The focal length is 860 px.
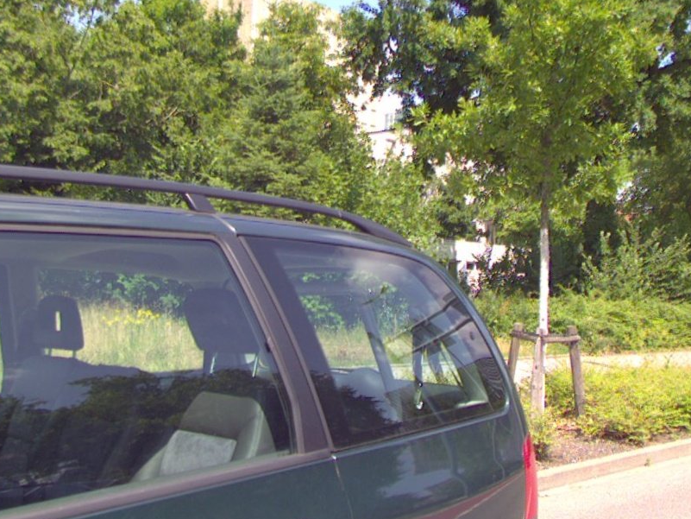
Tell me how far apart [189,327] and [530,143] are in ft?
24.6

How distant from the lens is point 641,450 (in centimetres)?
847

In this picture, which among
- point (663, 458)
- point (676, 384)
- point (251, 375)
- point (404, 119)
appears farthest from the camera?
point (676, 384)

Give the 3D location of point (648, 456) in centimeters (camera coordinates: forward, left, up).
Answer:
(848, -286, -182)

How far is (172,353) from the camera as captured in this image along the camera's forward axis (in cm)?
222

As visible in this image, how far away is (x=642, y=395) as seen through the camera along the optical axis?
9.34 meters

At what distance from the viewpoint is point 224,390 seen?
11.9ft

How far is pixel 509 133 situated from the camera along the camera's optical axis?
908 centimetres

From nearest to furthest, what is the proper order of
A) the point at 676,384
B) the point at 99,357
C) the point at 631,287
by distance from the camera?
the point at 99,357 < the point at 676,384 < the point at 631,287

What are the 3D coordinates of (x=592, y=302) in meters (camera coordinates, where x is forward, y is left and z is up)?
(22.02, -6.04, -1.05)

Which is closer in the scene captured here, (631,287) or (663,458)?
(663,458)

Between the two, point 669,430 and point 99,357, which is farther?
point 669,430

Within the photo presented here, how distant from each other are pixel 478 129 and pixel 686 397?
3.82 m

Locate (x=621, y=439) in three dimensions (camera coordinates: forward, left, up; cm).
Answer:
(893, -275, -176)

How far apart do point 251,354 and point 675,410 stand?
722 centimetres

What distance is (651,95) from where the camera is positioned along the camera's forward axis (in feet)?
81.9

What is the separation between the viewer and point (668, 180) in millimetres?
41177

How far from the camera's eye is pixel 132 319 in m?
1.75

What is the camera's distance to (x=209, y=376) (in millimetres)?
3538

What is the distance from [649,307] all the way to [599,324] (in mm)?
3212

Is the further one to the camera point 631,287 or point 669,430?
point 631,287

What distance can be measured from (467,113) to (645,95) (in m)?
17.5

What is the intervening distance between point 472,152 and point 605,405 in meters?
2.83
